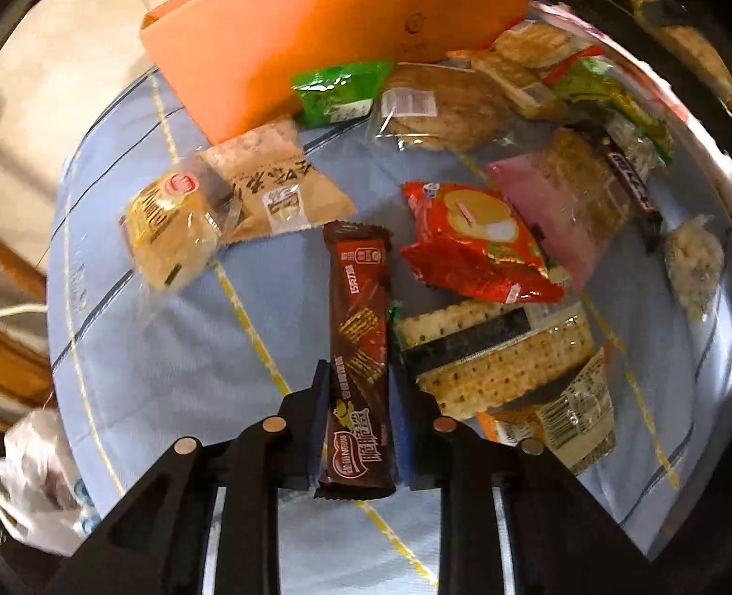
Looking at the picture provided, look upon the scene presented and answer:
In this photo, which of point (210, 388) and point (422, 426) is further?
point (210, 388)

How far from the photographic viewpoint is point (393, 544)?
4.28 inches

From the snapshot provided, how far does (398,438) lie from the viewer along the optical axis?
0.260 ft

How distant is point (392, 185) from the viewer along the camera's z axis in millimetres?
160

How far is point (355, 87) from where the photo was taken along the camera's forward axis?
0.153m

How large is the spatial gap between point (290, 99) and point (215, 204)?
98mm

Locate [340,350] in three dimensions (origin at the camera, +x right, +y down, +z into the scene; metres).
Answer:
(-0.010, 0.021, 0.114)

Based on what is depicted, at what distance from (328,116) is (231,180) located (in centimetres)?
7.9

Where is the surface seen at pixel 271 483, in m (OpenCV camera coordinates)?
(-0.022, 0.043, 0.055)

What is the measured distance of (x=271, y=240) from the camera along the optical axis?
151 mm

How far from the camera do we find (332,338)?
116 mm

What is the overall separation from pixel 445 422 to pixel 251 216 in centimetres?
13.5

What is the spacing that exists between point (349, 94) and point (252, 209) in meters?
0.099

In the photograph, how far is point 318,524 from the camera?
0.113 meters

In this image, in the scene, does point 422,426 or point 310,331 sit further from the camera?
point 310,331

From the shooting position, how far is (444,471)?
6.1 cm

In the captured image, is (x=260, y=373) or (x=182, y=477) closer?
(x=182, y=477)
